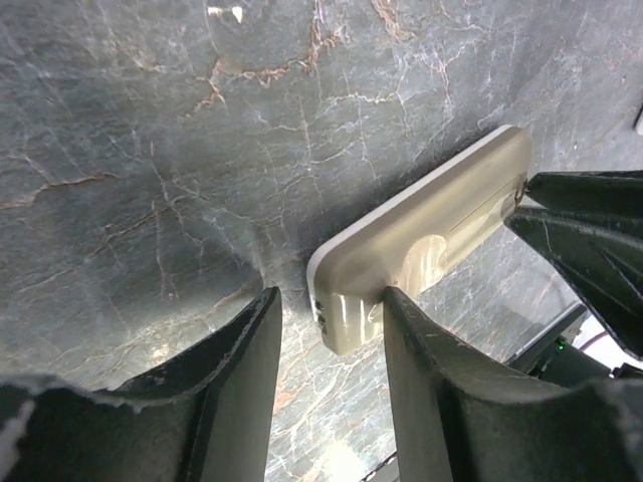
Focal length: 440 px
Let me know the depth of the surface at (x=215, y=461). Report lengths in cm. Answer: 6.8 cm
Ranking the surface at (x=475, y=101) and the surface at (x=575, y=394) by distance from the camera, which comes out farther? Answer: the surface at (x=475, y=101)
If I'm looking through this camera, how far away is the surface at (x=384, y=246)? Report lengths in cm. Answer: 15.0 cm
